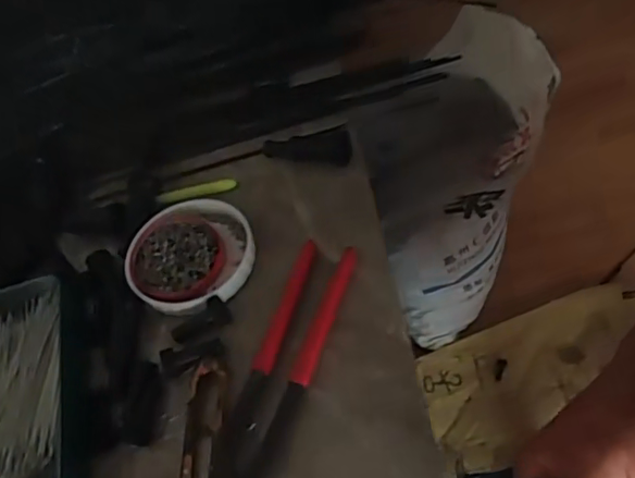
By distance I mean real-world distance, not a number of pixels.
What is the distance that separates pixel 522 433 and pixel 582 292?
1.057 feet

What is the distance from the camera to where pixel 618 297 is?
1199 millimetres

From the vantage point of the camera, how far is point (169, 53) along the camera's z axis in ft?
1.82

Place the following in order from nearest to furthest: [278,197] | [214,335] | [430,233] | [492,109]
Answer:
[214,335] < [278,197] < [492,109] < [430,233]

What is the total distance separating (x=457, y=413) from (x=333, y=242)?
81.6 centimetres

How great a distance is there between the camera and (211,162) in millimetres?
497

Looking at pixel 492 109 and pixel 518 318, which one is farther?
pixel 518 318

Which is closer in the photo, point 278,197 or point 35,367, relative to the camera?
point 35,367

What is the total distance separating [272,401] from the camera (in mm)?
354

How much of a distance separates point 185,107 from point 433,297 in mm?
729

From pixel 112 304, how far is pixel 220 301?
75mm

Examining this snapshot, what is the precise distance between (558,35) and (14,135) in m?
1.39

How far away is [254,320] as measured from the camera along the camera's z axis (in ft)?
1.32

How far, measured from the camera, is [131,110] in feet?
1.67

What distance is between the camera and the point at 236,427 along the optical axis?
35.1cm

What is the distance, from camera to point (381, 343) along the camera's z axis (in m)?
0.37

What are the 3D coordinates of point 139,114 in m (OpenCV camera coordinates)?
(-0.145, -0.101, 0.509)

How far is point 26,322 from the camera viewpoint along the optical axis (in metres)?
0.41

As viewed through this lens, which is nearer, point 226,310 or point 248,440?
point 248,440

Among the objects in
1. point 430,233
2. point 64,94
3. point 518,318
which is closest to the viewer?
point 64,94

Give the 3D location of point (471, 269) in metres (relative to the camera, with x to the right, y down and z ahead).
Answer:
(0.282, 0.057, 1.114)

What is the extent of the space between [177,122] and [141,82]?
0.04 metres

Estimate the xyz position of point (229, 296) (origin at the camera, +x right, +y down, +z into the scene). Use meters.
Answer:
(-0.059, 0.039, 0.411)
